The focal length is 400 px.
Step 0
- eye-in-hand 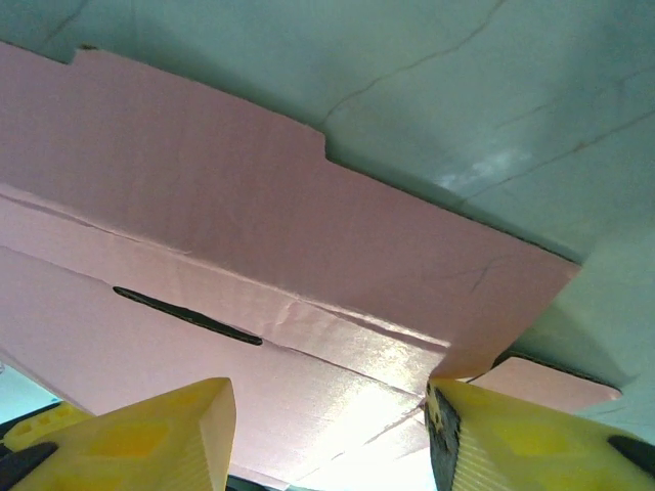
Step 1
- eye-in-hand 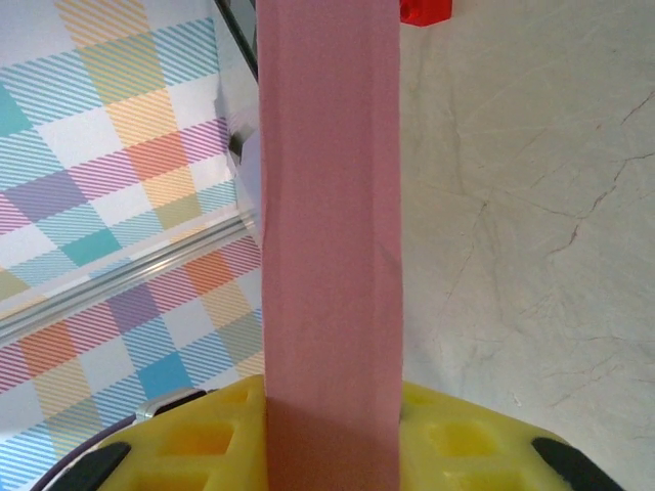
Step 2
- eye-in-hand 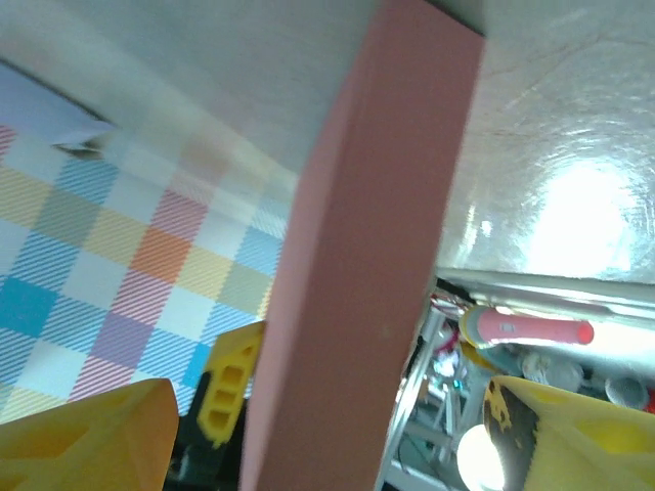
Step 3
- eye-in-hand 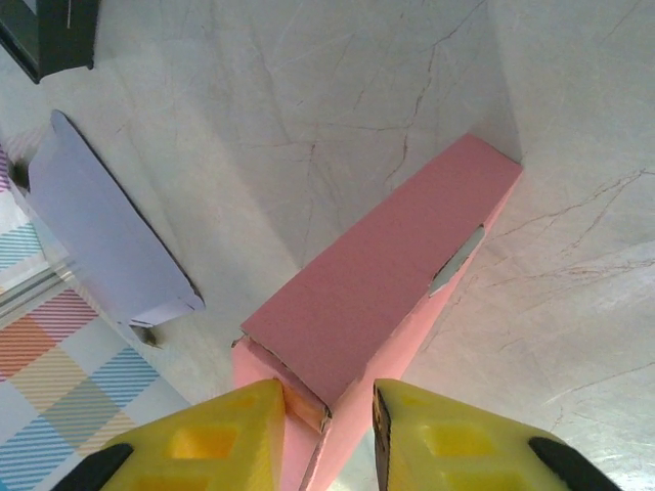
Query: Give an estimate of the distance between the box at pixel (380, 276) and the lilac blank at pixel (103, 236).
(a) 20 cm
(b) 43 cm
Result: b
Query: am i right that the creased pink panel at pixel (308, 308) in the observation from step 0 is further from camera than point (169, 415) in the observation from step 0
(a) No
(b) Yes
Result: b
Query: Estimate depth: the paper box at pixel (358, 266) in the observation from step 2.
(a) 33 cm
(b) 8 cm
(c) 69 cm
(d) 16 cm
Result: b
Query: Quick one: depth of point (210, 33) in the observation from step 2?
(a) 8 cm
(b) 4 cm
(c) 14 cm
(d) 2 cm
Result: c
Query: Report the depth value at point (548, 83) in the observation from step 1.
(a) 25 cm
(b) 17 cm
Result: b
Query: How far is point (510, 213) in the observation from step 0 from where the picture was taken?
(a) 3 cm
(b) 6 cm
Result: b
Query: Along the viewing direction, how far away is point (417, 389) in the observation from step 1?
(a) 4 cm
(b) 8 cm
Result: b
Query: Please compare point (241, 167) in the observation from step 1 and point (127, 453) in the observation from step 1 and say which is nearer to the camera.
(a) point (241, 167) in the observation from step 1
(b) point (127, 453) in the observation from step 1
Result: b
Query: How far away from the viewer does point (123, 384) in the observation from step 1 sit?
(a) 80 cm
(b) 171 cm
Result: a
